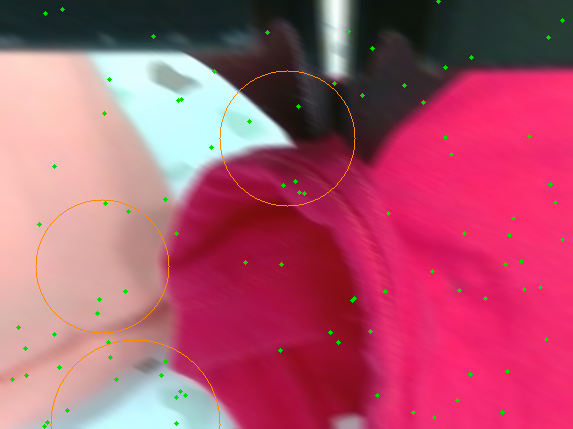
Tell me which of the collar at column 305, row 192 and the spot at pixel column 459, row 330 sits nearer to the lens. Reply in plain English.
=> It's the collar at column 305, row 192.
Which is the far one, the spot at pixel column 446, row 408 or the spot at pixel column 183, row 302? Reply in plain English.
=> The spot at pixel column 446, row 408 lies farther out.
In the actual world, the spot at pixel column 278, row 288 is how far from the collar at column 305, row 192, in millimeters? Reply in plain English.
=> The distance is about 63 millimeters.
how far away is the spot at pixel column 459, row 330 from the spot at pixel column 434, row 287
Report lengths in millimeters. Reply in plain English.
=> I get 20 millimeters.
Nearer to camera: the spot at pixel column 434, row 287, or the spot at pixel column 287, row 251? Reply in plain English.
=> The spot at pixel column 287, row 251 is nearer.
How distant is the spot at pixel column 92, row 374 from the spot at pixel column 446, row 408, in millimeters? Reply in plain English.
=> 125 millimeters or so.
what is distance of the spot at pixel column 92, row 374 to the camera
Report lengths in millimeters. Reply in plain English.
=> 193 millimeters, roughly.
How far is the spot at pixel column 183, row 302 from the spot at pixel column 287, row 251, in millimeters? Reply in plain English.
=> About 36 millimeters.
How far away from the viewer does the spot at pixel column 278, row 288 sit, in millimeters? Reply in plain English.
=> The camera is 179 millimeters from the spot at pixel column 278, row 288.
